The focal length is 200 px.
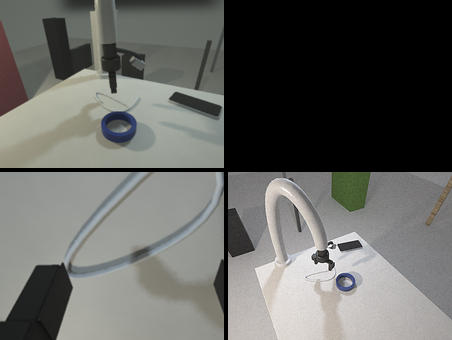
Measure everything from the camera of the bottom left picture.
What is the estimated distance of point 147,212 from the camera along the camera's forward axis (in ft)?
0.498

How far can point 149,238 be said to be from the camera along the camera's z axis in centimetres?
16.7

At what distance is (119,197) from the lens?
14.1 centimetres

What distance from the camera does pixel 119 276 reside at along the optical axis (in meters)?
0.201
